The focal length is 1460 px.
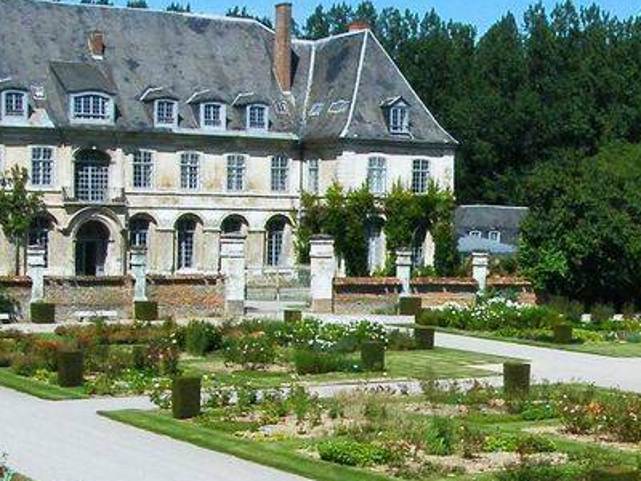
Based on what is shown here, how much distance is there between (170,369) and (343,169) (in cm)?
3077

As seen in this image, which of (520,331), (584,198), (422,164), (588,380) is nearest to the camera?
(588,380)

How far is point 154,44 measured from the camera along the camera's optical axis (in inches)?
2474

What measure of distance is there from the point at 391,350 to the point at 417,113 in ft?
85.7

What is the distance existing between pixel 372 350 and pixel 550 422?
8262mm

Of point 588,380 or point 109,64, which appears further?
point 109,64

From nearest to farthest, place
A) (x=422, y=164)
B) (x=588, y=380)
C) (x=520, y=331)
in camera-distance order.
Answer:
(x=588, y=380) → (x=520, y=331) → (x=422, y=164)

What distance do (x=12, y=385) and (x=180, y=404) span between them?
6.37 m

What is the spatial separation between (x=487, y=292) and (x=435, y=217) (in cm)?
763

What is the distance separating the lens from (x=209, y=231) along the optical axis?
2431 inches

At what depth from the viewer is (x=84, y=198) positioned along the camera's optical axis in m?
59.6

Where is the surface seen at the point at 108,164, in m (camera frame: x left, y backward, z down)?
(8.22, -60.07, -2.97)

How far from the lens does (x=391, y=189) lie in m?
61.2

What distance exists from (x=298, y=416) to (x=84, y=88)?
36.1 meters

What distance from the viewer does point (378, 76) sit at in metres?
63.3

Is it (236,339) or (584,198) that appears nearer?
(236,339)

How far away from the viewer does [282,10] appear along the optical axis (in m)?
64.3

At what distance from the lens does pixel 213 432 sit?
2435 cm

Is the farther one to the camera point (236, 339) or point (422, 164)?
point (422, 164)

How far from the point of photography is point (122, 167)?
6006 centimetres

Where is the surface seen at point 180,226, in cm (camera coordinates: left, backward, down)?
(559, -6135, -53)

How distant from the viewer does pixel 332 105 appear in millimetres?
62892

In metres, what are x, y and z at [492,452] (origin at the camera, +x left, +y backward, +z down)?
(-2.61, -22.11, 3.25)
